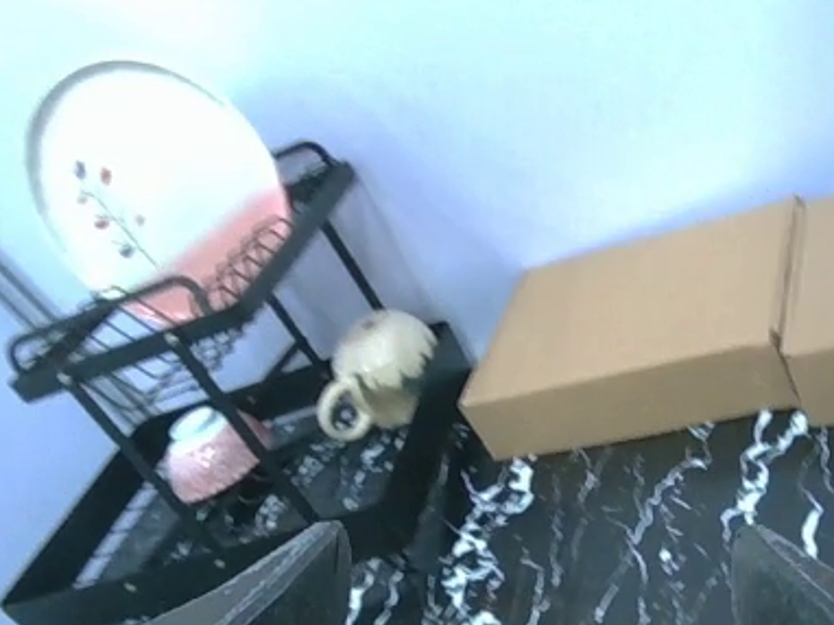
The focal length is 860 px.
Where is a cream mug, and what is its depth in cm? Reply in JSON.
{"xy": [380, 359], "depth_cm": 76.5}
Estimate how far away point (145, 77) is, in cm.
60.3
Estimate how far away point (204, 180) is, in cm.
64.0
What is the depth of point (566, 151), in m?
0.710
